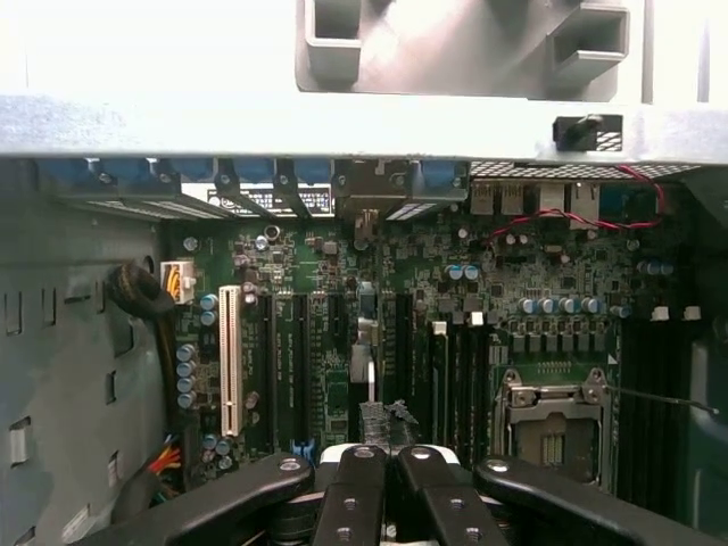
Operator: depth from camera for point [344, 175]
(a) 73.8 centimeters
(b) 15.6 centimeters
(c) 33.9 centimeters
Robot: b
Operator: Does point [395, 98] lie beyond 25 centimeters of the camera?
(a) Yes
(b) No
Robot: b
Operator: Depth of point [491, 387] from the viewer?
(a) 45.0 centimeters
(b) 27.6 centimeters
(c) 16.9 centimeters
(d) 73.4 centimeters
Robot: b
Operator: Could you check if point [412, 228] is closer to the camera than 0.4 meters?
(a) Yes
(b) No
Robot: a
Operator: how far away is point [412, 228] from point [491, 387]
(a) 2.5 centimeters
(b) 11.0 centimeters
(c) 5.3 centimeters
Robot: b
